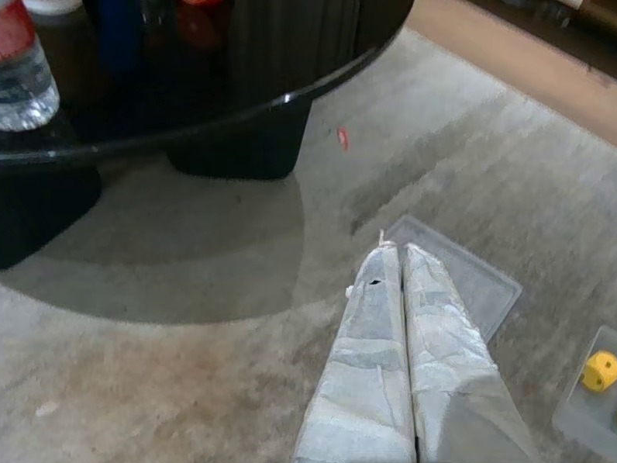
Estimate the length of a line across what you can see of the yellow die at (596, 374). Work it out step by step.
True span ≈ 7.0 cm
Edge pixels: (585, 386), (616, 356)
Apparent span = √((616 − 585)² + (386 − 356)²) = 43 px
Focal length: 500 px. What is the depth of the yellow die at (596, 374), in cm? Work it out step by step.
Distance from the camera = focal length × true span / apparent span = 500 × 7.0 / 43 = 81.4 cm
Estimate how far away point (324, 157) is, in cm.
109.7
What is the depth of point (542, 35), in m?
1.587
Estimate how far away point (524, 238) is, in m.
1.035
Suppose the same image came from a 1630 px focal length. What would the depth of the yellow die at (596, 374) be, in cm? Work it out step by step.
Distance from the camera = focal length × true span / apparent span = 1630 × 7.0 / 43 = 265.3 cm
